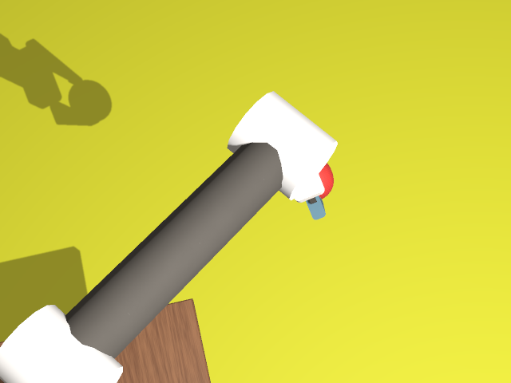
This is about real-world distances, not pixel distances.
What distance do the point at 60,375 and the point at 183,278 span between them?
14.3 centimetres

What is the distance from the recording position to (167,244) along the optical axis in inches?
31.89

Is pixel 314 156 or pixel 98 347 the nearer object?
pixel 98 347

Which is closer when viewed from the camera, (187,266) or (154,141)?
(187,266)

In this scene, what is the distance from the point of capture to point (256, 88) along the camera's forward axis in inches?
99.63

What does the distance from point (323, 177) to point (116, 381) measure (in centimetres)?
46.6

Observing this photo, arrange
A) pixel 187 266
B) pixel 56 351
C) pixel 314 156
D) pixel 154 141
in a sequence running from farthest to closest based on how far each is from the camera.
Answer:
pixel 154 141, pixel 314 156, pixel 187 266, pixel 56 351

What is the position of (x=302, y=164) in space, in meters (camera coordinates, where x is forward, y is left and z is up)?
(0.866, -0.046, 0.026)

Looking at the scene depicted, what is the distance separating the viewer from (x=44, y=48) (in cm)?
256.9

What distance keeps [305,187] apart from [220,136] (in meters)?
1.577

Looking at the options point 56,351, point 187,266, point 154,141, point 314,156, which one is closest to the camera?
point 56,351

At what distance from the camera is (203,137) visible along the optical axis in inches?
98.04

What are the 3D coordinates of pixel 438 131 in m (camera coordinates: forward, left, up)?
(2.493, -0.514, 0.169)

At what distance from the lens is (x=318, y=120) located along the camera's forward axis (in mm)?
2503

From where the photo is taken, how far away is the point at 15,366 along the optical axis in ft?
2.433

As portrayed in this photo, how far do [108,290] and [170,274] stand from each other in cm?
5.7

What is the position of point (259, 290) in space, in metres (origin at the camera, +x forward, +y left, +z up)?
(2.369, -0.012, -0.263)

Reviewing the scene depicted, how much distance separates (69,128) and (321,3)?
32.11 inches

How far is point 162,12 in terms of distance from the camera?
2600 millimetres

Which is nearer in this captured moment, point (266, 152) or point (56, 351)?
point (56, 351)

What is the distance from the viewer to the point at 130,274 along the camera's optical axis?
0.792m

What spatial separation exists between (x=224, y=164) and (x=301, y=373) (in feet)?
5.015

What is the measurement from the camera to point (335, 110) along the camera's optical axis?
8.240 ft
